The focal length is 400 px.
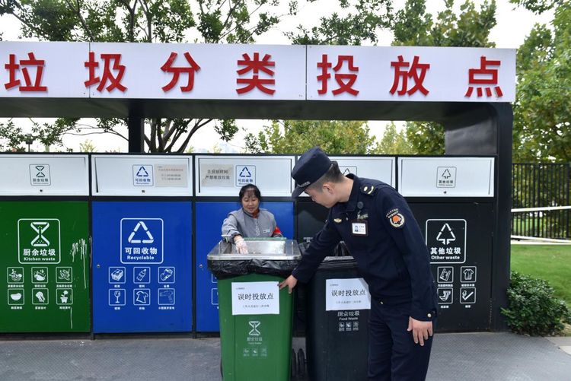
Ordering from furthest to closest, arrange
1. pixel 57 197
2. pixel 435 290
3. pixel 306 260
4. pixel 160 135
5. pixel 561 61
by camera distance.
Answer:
pixel 160 135 → pixel 561 61 → pixel 57 197 → pixel 306 260 → pixel 435 290

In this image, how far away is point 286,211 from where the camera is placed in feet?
14.2

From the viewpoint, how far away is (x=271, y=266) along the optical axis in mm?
2965

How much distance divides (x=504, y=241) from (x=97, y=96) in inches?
178

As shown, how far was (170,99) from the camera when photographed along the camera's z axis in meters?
4.00

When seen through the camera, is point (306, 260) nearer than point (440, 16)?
Yes

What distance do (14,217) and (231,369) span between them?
2.91 metres

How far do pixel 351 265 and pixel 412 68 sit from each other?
86.3 inches

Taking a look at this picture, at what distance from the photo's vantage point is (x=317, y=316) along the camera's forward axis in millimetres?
3086

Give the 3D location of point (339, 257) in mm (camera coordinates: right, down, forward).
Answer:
(421, 518, 3078)

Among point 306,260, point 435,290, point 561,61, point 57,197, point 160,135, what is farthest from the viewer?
point 160,135

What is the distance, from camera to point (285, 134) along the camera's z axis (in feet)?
51.8

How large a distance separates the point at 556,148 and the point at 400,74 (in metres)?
7.37

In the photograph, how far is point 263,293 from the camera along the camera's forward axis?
9.89 feet

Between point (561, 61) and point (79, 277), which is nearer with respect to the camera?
point (79, 277)

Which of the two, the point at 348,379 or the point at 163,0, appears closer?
the point at 348,379

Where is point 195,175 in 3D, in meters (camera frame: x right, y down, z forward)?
(-0.96, -0.16, 4.24)

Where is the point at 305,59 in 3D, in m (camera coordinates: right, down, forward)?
(0.20, -1.31, 3.98)

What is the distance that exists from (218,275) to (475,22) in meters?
7.51

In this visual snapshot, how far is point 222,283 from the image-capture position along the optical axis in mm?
3016

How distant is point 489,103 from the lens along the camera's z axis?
13.8 feet

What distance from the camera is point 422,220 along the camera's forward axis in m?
4.38

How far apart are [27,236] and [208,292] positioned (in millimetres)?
1998
